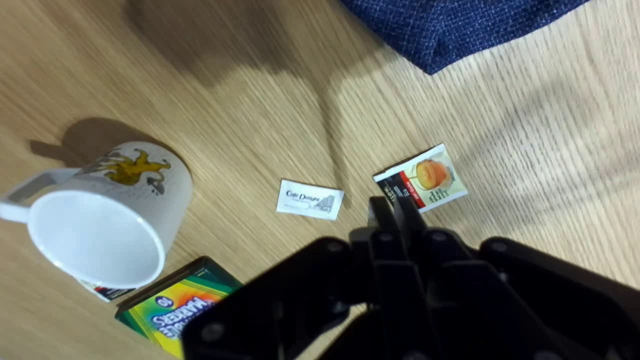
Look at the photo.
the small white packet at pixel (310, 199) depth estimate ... 33cm
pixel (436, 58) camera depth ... 24cm
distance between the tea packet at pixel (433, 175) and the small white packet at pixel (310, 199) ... 11cm
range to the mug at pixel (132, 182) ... 26cm
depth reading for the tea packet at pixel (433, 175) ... 31cm
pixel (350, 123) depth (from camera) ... 29cm
